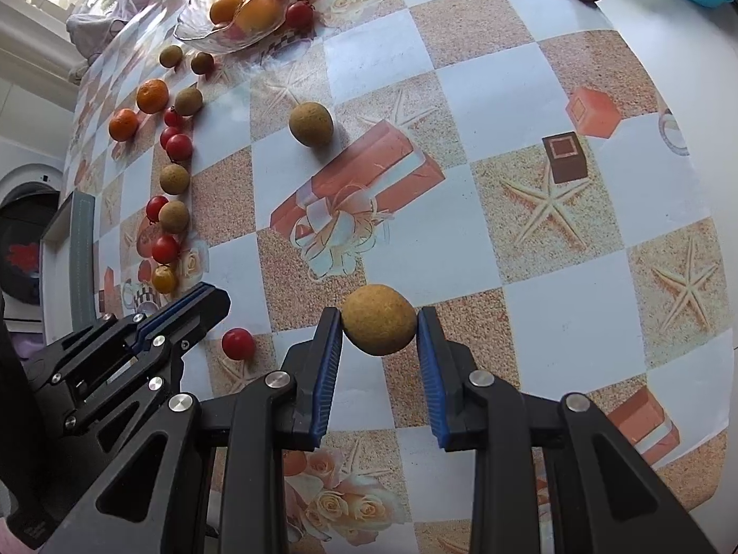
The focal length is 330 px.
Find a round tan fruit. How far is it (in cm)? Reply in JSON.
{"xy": [379, 319], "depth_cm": 11.0}
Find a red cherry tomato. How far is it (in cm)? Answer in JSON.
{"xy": [238, 343], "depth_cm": 17.5}
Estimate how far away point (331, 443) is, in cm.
15.8
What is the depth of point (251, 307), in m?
0.190
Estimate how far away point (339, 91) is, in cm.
19.2
